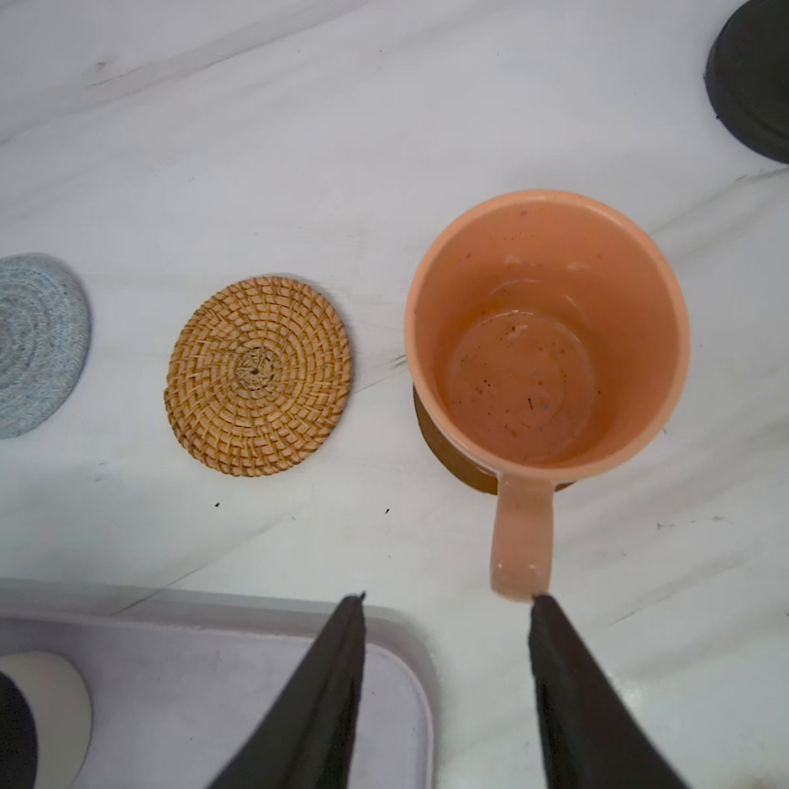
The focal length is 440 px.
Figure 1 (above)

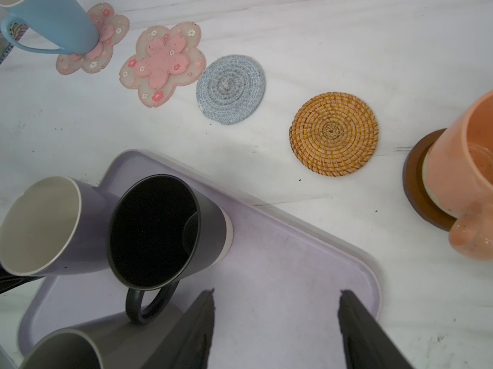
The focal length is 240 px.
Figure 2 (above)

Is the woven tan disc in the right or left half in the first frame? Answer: left
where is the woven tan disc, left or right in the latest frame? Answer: right
